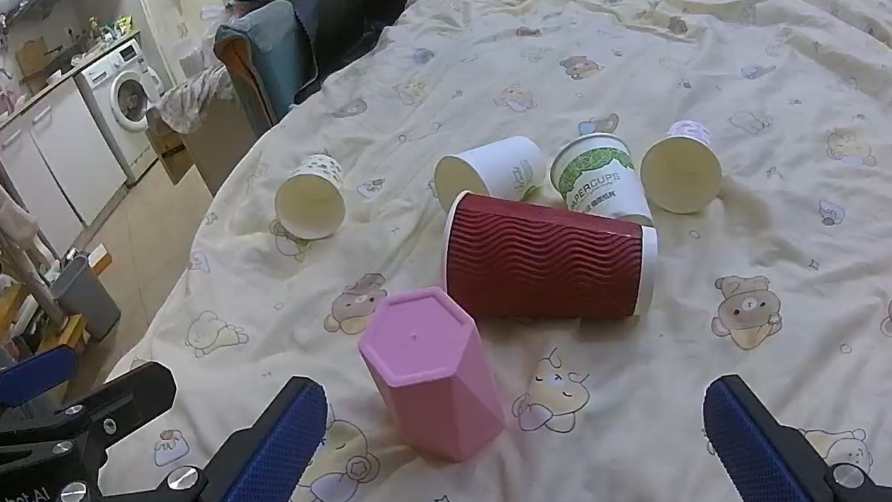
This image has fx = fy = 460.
### In a re-render with exponential distance fog, which would show weaker contrast, the pink hexagonal cup near (431, 376) or the dark red ribbed cup near (549, 257)?
The dark red ribbed cup.

### Which fits the blank to make this true, farther from or closer to: 'the pink hexagonal cup near (431, 376) is ___ the camera than the dark red ribbed cup near (549, 257)'?
Closer to.

### A caption banner slides in from one edge of the photo. From which edge, bottom or top, must it come to cover the pink hexagonal cup near (431, 376) before the dark red ribbed cup near (549, 257)?
Bottom.

